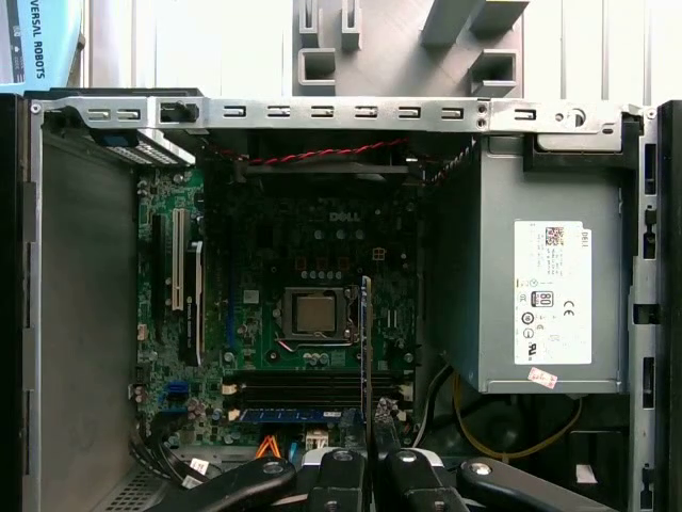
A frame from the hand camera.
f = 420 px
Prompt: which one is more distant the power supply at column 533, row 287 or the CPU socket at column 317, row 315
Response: CPU socket

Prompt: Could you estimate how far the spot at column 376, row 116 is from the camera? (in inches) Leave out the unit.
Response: 8.4

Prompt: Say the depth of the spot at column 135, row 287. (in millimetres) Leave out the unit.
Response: 369

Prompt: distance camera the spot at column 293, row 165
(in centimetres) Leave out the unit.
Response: 22.6

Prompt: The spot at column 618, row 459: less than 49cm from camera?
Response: Yes

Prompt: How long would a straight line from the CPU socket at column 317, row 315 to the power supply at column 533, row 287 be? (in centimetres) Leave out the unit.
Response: 18.7

